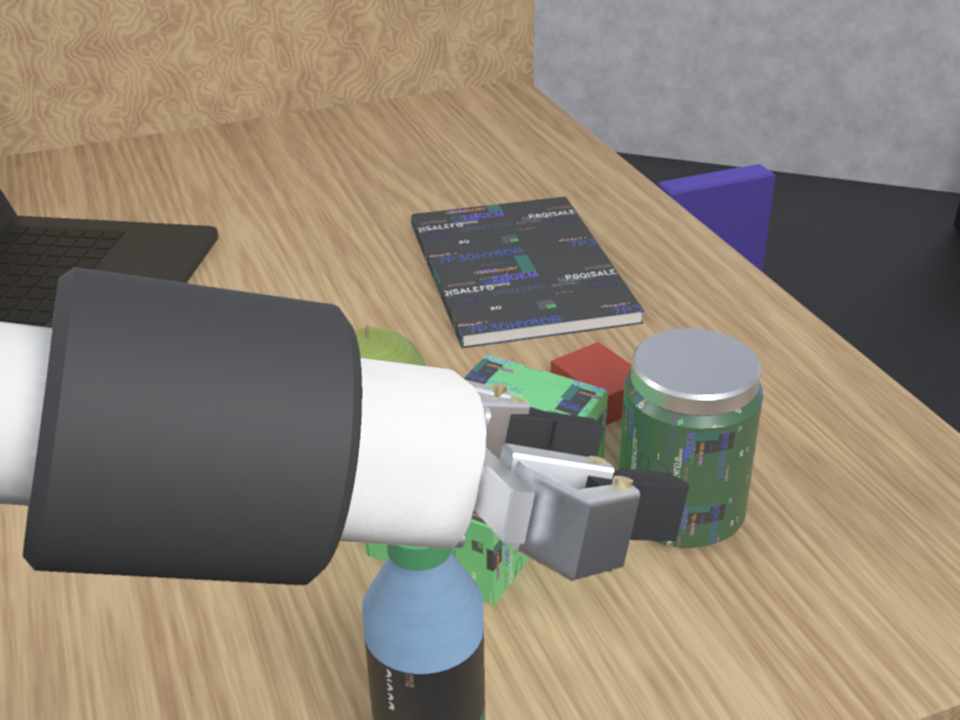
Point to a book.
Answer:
[522,272]

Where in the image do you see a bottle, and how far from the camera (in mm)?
(424, 638), 531 mm

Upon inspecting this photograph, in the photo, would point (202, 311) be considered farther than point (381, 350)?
No

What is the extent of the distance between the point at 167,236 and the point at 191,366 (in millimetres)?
884

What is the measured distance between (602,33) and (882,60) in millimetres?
733

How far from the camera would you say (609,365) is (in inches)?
34.42

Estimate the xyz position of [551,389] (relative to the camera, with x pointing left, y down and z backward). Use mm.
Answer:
(-48, 20, -787)

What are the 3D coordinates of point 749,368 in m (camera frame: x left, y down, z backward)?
(-0.162, 0.005, -0.703)

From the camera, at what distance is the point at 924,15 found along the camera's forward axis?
2892 millimetres

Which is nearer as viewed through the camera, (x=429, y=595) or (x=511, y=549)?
(x=429, y=595)

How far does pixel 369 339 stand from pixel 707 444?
25.4cm

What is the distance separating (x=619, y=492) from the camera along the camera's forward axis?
26.6 cm

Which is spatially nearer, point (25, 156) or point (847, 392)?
point (847, 392)

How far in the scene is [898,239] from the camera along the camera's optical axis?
113.35 inches

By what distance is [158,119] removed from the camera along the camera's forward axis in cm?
133.0

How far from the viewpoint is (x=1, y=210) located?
44.02 inches

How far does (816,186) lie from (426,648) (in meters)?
2.834

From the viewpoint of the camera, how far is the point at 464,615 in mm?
539

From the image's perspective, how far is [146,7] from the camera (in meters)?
1.263
